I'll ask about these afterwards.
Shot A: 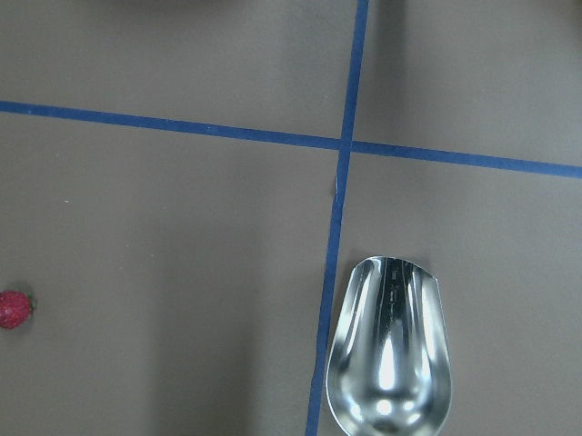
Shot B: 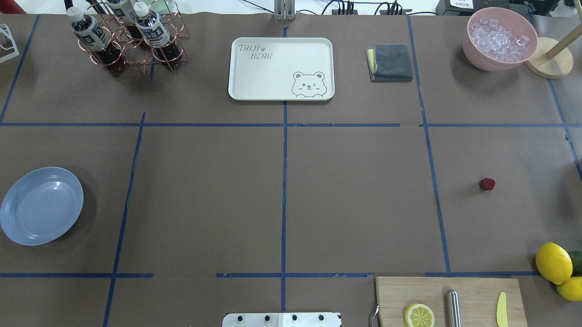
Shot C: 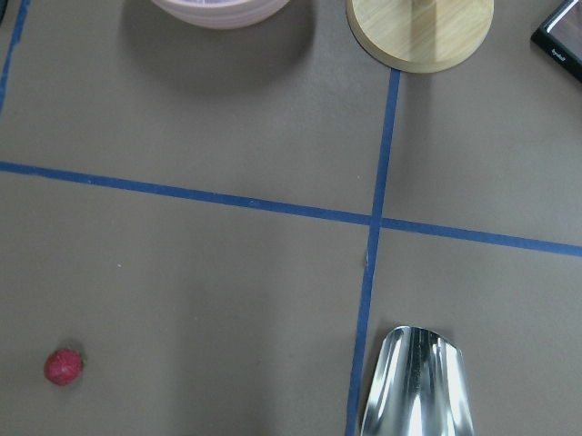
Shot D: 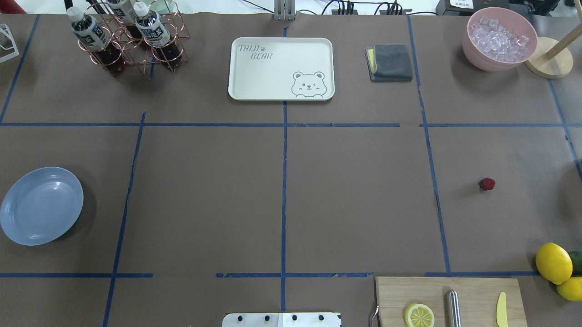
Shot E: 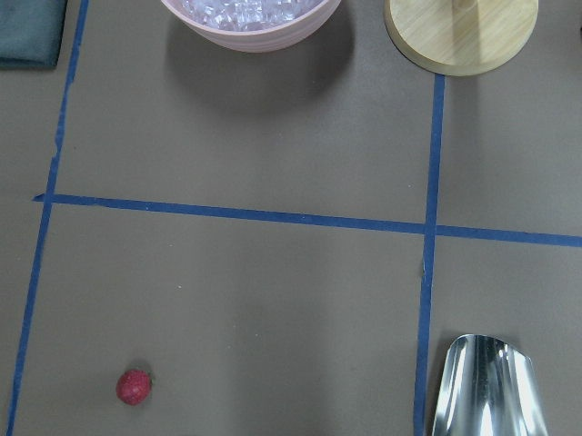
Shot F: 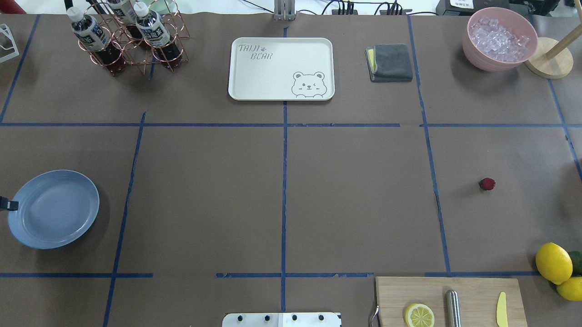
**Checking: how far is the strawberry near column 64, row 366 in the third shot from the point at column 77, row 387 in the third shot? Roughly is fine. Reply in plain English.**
Straight-line distance, the strawberry near column 64, row 366 in the third shot to the point at column 77, row 387 in the third shot: 34 millimeters.

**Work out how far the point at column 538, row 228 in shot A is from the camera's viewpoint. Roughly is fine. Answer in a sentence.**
In camera coordinates, the point at column 538, row 228 in shot A has a depth of 364 millimeters.

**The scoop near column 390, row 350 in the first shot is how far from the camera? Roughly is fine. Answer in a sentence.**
From the look of it, the scoop near column 390, row 350 in the first shot is 344 millimeters from the camera.

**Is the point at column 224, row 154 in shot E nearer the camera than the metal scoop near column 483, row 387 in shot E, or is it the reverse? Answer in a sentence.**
Between the point at column 224, row 154 in shot E and the metal scoop near column 483, row 387 in shot E, the one more in the foreground is the metal scoop near column 483, row 387 in shot E.

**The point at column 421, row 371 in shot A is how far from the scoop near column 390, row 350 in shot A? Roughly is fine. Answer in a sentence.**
In the real scene, the scoop near column 390, row 350 in shot A and the point at column 421, row 371 in shot A are separated by 29 millimeters, point to point.

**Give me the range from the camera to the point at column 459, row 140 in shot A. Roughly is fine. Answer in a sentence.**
Along the camera's viewing axis, the point at column 459, row 140 in shot A is 369 millimeters out.

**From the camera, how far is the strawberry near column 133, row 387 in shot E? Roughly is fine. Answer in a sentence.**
The distance from the camera to the strawberry near column 133, row 387 in shot E is 389 millimeters.

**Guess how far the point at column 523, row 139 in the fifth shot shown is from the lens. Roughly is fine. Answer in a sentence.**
The distance from the camera to the point at column 523, row 139 in the fifth shot shown is 405 millimeters.

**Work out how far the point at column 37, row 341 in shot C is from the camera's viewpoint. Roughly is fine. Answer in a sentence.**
From the lens, the point at column 37, row 341 in shot C is about 401 millimeters away.

